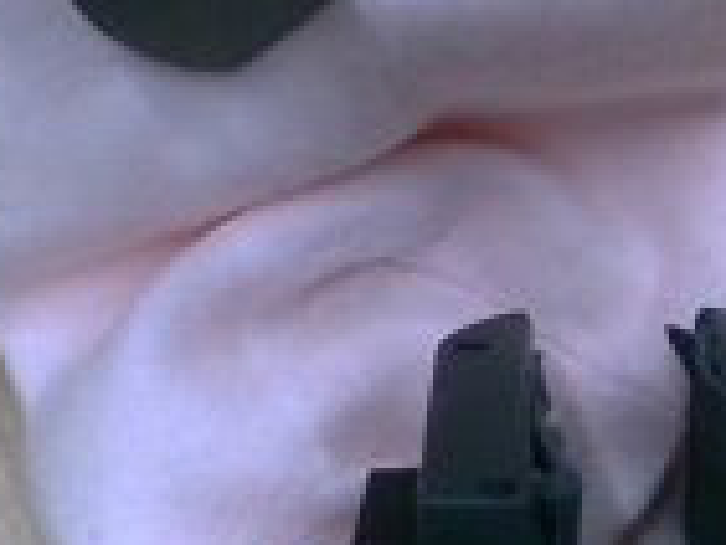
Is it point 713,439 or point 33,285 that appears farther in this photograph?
point 33,285

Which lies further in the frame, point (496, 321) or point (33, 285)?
point (33, 285)

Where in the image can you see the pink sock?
(460, 197)

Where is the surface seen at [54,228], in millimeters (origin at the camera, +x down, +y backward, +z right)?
(-4, -103, -27)

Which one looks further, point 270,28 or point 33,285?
point 33,285

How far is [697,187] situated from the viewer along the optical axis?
9.4cm

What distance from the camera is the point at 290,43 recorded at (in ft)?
0.30

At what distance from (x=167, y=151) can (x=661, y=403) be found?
48 millimetres

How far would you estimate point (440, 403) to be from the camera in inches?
2.96

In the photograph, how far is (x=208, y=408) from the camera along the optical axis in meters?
0.10

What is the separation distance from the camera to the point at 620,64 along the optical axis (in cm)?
8.9

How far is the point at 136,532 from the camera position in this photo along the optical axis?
0.09m

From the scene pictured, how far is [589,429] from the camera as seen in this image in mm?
92

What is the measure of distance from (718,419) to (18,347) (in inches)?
2.75

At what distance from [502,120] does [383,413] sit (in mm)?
27

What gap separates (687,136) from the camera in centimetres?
9.3

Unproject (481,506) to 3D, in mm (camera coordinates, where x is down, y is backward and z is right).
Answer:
(13, -63, 7)

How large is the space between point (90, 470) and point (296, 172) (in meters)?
0.03
